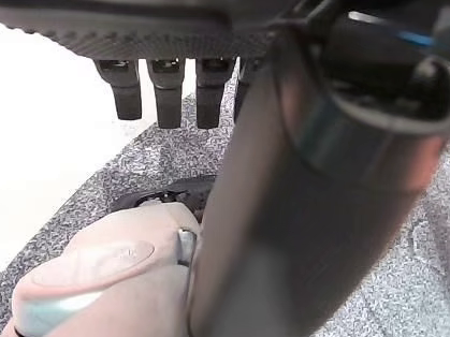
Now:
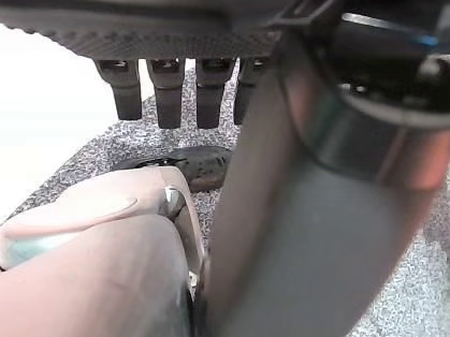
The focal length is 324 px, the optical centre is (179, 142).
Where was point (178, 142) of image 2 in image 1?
[178, 172]
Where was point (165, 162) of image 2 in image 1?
[166, 196]
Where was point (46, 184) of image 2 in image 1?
[47, 226]
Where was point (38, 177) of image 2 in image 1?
[38, 220]
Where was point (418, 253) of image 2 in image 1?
[433, 269]
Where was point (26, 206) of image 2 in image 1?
[27, 251]
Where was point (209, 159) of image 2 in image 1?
[210, 188]
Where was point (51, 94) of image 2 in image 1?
[47, 135]
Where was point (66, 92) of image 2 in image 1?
[62, 132]
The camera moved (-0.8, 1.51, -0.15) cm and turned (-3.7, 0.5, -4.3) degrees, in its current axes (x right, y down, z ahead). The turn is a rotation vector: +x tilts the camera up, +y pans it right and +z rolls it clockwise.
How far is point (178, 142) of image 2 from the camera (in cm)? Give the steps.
In image 1: (178, 172)
Lens distortion: small
With the camera's turn undone = (178, 172) rotated by (3.7, -0.5, 4.3) degrees = (174, 151)
Parallax in y = 151 - 142 = 9 px, too small to triangulate
Estimated depth ≈ 49.7 cm
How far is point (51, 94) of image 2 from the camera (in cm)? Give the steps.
In image 1: (47, 135)
Lens distortion: small
With the camera's turn undone = (47, 135) rotated by (3.7, -0.5, 4.3) degrees = (45, 104)
Parallax in y = 104 - 94 = 10 px
Pixels from centre = 104 - 142 = -38 px
Depth = (focal length · move down - pixels from centre · move ahead) / parallax = (324 · 1.51 - (-38) · (-0.15)) / 10 = (489.24 - 5.7) / 10 = 483.54 / 10 = 48.4 cm
